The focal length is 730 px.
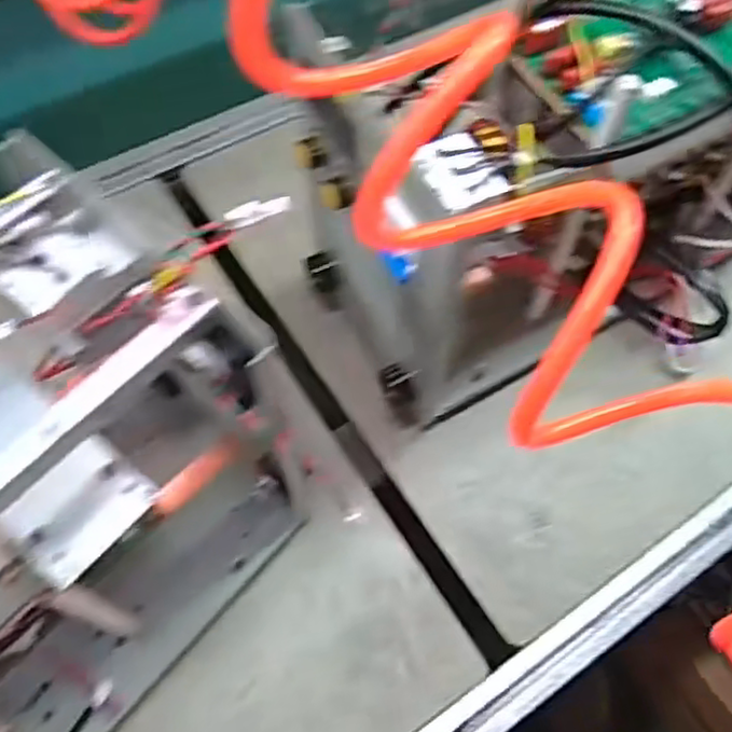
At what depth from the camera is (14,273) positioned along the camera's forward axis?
0.425 m

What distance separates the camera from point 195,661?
0.573 m

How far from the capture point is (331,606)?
60.2 cm

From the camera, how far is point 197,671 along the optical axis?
571mm

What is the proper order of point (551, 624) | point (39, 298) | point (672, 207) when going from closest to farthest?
point (39, 298), point (551, 624), point (672, 207)

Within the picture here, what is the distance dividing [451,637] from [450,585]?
0.137 ft

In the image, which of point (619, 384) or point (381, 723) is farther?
point (619, 384)

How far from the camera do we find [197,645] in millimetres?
578

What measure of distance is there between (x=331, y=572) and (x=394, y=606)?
0.059 meters

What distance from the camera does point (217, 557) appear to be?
60.4 cm

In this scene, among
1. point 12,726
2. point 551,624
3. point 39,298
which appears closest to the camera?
point 39,298

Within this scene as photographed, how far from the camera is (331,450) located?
66.4 cm

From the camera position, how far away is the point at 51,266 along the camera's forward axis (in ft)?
1.389

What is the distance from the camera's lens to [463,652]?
1.924 feet

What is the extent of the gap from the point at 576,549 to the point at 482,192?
33.7 cm

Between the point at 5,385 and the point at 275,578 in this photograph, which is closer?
the point at 5,385

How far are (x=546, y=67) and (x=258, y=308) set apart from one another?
364 millimetres

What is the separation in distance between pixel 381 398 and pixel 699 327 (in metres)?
0.300

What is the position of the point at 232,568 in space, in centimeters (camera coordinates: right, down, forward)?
(-10.6, 16.3, 59.8)

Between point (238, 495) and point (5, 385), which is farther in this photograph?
point (238, 495)

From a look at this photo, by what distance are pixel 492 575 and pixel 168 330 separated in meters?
0.376

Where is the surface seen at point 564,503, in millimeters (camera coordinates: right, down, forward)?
(179, 125, 644)

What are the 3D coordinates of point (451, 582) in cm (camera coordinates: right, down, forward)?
(7.3, 18.4, 61.4)
